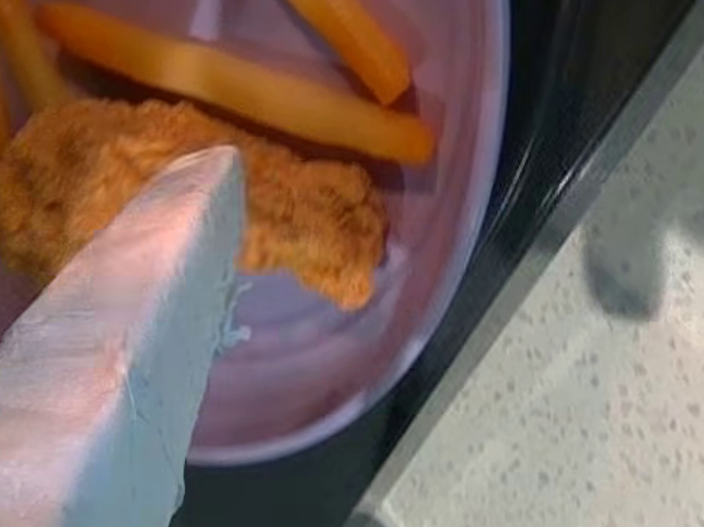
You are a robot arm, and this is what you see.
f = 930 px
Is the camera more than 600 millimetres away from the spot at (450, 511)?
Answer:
Nope.
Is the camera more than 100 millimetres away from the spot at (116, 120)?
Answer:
Yep.
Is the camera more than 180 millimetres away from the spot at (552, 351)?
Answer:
Yep.
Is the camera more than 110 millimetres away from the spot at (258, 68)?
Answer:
Yep.
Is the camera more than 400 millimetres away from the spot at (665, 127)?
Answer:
Nope.
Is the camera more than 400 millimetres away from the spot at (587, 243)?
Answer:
Nope.
